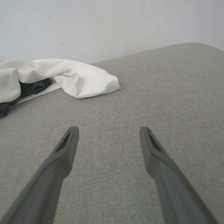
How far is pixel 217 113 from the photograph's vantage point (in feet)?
0.692

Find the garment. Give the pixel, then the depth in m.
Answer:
(35, 78), 0.305 m

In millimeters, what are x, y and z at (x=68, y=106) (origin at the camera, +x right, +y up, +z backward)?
(-78, 9, -269)

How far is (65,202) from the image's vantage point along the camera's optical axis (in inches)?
6.35

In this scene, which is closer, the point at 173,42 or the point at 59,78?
the point at 59,78

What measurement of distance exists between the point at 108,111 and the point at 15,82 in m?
0.183

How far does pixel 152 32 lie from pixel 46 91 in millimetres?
436

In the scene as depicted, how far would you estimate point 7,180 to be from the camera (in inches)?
7.40

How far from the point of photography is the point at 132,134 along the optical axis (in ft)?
0.671

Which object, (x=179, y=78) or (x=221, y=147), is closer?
(x=221, y=147)

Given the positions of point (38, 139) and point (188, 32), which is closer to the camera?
point (38, 139)

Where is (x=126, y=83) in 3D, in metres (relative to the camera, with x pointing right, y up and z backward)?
(0.028, 0.055, -0.299)

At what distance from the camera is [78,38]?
0.535 metres

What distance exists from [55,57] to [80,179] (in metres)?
0.517

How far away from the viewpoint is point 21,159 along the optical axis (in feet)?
0.672

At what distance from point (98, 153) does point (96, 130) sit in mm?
37

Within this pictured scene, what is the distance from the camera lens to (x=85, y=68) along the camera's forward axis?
1.054 feet

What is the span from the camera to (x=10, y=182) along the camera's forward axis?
0.607 ft
